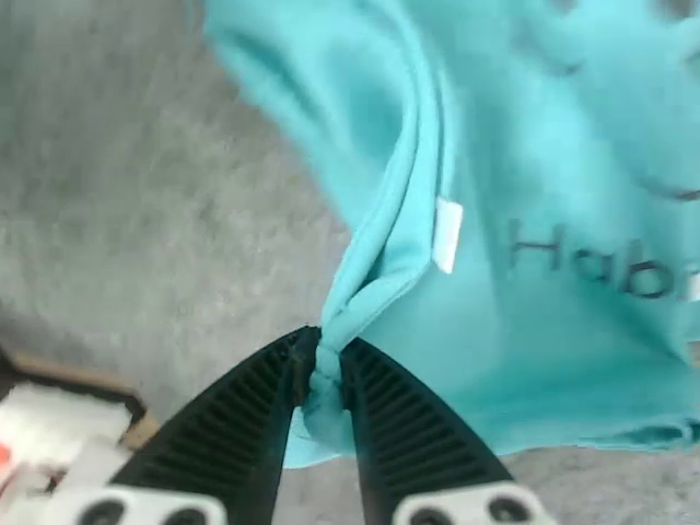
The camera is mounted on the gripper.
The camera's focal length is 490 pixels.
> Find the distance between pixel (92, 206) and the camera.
19.4cm.
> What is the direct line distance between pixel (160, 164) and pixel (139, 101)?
2.3cm.
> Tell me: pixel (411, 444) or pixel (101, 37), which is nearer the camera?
Pixel (411, 444).
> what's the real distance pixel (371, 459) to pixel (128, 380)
19.2cm.
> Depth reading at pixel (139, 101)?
17.2cm.
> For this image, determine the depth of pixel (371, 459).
8.9cm.
